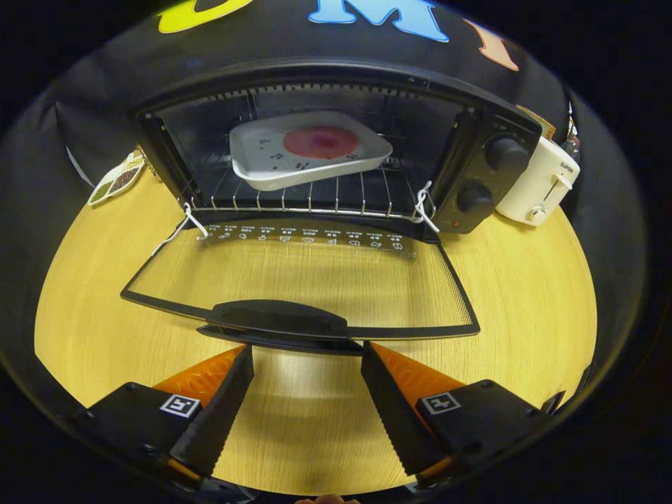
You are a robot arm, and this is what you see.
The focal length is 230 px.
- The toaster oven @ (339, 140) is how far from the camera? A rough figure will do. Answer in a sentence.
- Looking through the camera, the toaster oven @ (339, 140) is about 0.22 meters away.
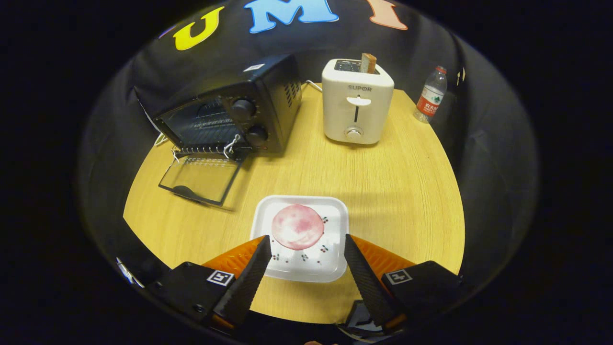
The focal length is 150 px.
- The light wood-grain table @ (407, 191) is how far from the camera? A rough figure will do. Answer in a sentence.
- Looking through the camera, the light wood-grain table @ (407, 191) is about 0.25 meters away.
